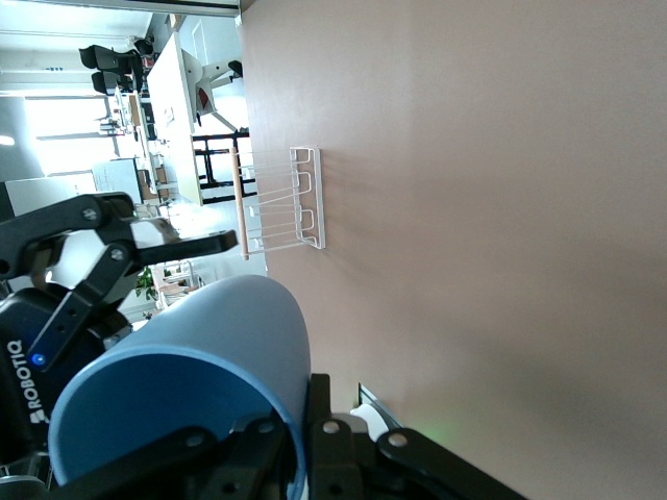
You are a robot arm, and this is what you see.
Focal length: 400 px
What distance separates the cup at [188, 365] from the camera (cm)? Return JSON.
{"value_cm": 18.4}
Depth difference? point [386, 402] vs. point [226, 471]. I need it in cm. Return JSON.
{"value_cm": 74.2}
Give the depth of point [373, 261] relative to the camera. I need it in cm. Return JSON.
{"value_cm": 76.5}
Has point [606, 246] got more than 77 centimeters of space between it and the camera? Return JSON.
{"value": false}
Tell me the distance from the camera to point [590, 395]. I need it in cm. Return JSON.
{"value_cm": 43.3}
